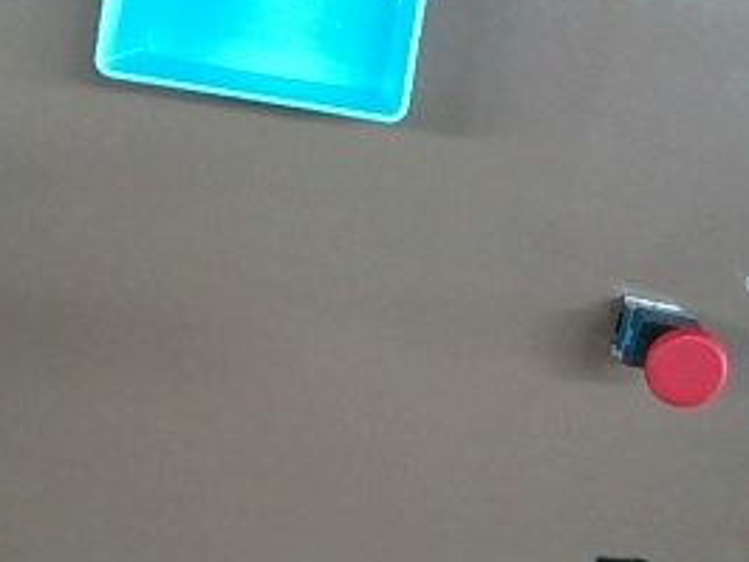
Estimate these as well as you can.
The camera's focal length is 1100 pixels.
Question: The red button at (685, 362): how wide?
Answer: about 3.8 cm

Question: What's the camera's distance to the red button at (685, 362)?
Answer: about 50.9 cm

